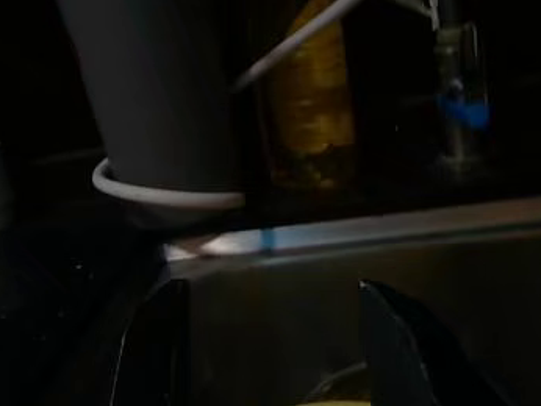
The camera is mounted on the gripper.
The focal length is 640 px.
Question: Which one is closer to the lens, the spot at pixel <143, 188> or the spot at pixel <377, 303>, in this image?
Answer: spot at pixel <377, 303>

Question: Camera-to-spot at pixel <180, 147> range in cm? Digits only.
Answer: 50.0

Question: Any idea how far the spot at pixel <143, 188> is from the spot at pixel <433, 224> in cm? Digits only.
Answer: 22.2

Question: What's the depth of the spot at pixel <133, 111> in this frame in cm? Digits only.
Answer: 48.9

